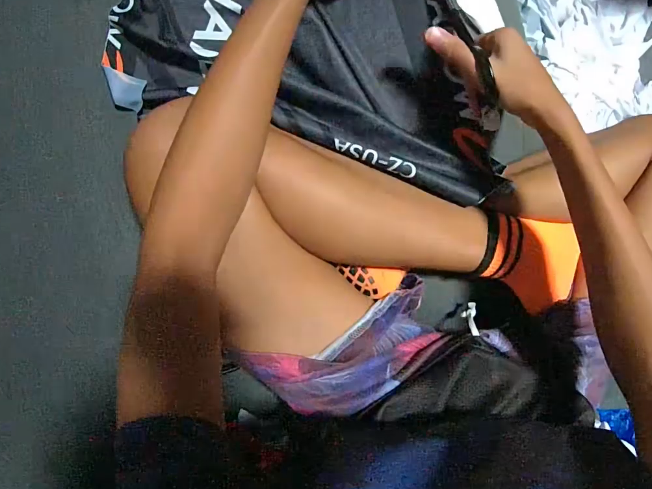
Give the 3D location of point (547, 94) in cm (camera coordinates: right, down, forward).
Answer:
(16.9, -12.1, 26.4)

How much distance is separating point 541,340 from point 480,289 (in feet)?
0.301

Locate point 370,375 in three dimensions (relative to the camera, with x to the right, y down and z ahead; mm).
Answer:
(39, 127, 374)

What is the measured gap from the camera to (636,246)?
231 millimetres

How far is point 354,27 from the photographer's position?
1.138ft

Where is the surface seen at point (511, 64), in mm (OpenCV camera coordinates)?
(142, -147, 272)

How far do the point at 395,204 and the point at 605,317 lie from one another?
0.692 ft

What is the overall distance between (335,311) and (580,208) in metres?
0.241

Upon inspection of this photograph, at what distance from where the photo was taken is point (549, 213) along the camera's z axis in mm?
368

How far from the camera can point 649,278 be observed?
0.734 feet

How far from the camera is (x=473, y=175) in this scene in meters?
0.372

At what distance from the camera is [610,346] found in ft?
0.827

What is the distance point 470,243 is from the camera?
1.207ft

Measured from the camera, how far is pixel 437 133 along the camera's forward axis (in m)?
0.373

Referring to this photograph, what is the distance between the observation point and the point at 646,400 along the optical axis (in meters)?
0.218
